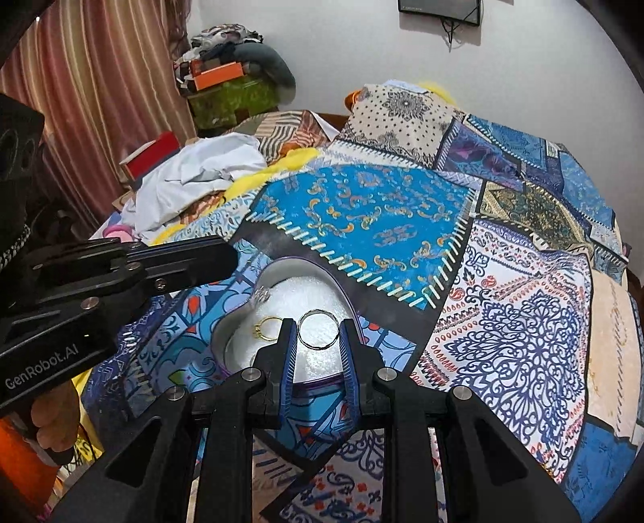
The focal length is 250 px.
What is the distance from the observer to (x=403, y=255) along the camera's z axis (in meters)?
0.219

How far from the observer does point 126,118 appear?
1.042m

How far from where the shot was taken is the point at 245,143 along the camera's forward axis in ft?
2.673

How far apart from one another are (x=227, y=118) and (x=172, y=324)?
1443 mm

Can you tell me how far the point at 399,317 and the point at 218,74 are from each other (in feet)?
4.882

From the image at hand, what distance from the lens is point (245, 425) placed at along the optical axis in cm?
5.8

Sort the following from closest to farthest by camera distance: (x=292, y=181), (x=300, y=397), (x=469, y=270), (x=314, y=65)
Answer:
(x=300, y=397), (x=469, y=270), (x=292, y=181), (x=314, y=65)

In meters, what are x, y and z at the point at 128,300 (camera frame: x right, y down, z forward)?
(-0.061, 0.011, 0.065)

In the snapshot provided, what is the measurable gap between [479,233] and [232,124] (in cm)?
146.4

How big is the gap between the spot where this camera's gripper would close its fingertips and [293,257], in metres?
0.075

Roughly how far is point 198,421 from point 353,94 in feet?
2.412

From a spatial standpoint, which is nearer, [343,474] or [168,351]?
[343,474]

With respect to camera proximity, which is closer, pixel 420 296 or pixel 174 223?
pixel 420 296

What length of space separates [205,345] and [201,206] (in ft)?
1.594

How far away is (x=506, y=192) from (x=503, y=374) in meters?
0.323

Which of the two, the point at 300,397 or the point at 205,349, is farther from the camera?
the point at 205,349

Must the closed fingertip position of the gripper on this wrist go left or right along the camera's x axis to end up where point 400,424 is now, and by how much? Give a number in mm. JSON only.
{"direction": "right", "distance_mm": 22}

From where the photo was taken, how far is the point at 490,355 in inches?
4.81

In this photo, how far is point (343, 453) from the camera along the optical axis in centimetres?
10.1

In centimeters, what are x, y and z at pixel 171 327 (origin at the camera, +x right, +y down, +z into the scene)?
(-13.0, 5.6, 19.6)

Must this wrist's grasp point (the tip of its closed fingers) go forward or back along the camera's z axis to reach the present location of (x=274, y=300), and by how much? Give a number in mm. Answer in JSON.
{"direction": "forward", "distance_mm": 53}

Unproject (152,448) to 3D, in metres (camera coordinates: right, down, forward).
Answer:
(-0.046, 0.052, 0.045)

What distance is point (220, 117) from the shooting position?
125.1cm

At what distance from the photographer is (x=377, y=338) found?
0.178 meters

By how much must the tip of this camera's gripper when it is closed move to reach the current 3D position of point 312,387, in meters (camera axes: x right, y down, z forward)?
(-0.002, 0.035, 0.004)

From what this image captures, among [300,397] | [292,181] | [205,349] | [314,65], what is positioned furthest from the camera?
[314,65]

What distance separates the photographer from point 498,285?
0.184m
